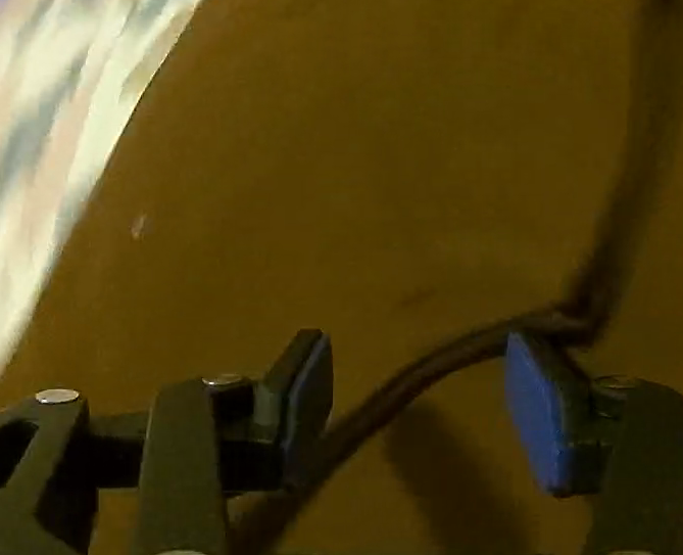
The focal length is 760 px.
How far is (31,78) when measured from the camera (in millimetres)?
742

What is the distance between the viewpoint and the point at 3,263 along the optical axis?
1.639ft

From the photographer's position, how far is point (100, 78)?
551 millimetres

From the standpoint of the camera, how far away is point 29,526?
69 millimetres
